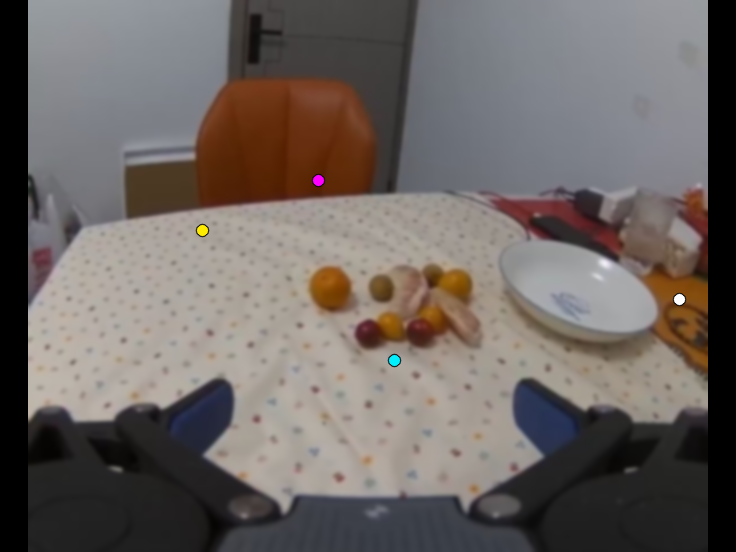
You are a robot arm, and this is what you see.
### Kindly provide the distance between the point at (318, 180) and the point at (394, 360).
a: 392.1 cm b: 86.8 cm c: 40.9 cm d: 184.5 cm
b

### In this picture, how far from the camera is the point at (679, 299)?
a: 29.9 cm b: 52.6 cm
b

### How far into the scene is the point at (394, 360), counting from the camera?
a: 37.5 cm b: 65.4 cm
a

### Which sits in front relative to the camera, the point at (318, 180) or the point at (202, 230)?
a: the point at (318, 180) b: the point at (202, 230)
b

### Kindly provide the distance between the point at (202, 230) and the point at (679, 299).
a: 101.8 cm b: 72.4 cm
b

